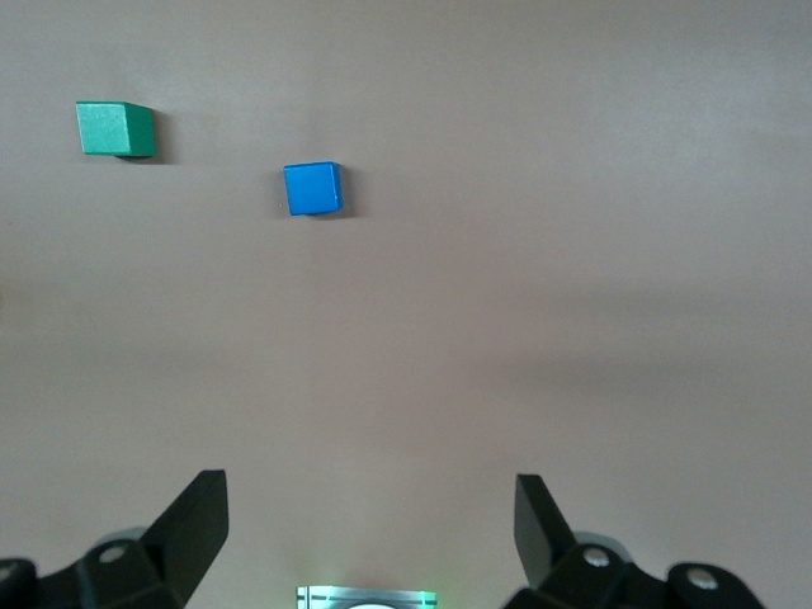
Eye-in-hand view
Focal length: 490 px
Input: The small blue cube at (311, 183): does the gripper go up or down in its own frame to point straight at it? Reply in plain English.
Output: To aim directly at the small blue cube at (311, 183), the end effector must shift, in its own frame, up.
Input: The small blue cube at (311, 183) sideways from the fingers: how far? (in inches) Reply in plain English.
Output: Centering the tool tip on the small blue cube at (311, 183) calls for a sideways translation of 3.3 in left.
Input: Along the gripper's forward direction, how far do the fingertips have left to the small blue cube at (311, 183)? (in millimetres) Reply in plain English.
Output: The forward offset of the small blue cube at (311, 183) from the gripper's fingertips along the approach axis is 348 mm.
